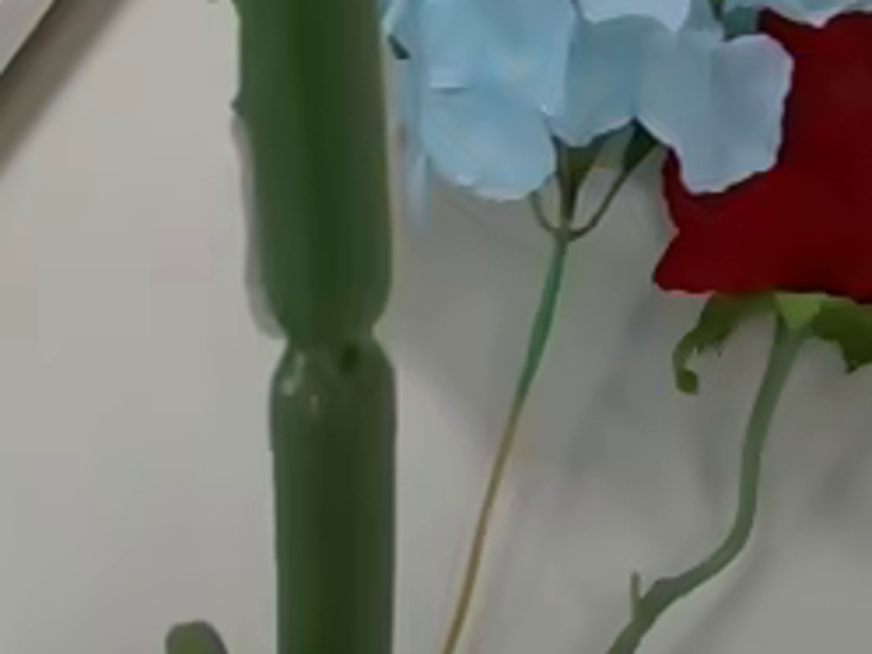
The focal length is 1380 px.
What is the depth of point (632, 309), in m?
0.385
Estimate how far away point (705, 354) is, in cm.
36.5
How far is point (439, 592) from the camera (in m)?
0.392
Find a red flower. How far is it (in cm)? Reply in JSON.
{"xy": [856, 159], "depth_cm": 29.2}
